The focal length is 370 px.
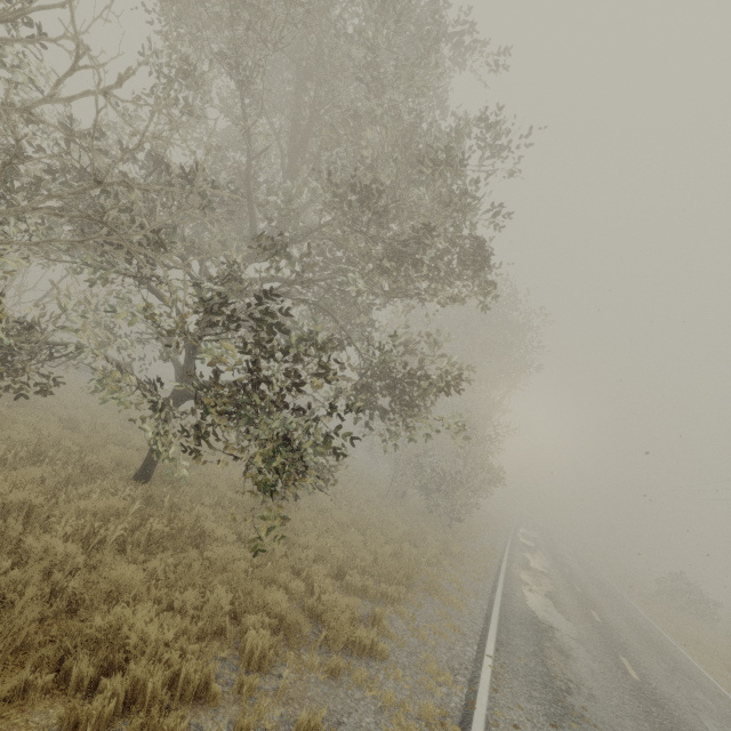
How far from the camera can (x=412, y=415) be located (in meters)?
10.0

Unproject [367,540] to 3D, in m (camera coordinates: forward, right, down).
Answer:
(13.20, 0.06, 6.33)

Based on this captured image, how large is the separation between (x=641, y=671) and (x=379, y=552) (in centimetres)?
805

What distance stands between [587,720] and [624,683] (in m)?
3.56

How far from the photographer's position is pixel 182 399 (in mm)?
9820

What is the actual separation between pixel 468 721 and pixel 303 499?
34.0 feet

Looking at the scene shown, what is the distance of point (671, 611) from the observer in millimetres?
23484

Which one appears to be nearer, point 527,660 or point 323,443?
point 323,443

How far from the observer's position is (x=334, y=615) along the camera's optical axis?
656 centimetres

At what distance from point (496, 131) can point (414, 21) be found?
3.30 meters

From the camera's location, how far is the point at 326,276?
34.6ft

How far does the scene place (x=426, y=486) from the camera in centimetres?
2192

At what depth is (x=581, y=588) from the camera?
764 inches

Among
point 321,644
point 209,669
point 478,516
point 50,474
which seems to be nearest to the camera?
point 209,669

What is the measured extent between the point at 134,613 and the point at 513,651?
8279mm

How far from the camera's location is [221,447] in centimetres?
1980

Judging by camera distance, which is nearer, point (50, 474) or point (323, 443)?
point (323, 443)

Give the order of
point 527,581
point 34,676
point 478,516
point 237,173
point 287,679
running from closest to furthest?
point 34,676 < point 287,679 < point 237,173 < point 527,581 < point 478,516

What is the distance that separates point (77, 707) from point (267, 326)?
16.1 ft

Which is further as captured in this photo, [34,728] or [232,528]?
[232,528]

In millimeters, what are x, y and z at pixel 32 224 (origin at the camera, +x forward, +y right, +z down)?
(7082, -6451, -2733)

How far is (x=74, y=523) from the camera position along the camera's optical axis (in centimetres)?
609
